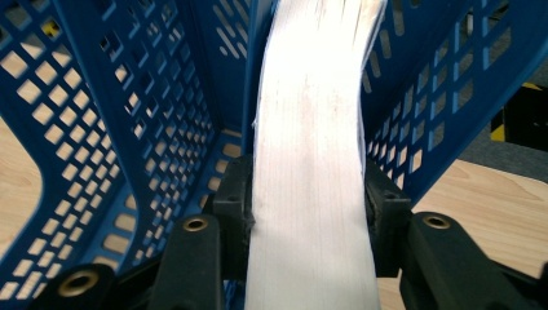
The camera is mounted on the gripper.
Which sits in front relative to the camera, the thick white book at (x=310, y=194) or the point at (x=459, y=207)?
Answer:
thick white book at (x=310, y=194)
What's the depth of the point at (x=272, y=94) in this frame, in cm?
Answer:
9.3
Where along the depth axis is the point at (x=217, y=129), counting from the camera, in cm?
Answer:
33.0
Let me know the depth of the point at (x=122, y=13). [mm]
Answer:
140
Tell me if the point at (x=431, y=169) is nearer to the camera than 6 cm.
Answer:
no
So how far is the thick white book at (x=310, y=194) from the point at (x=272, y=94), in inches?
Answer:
1.4
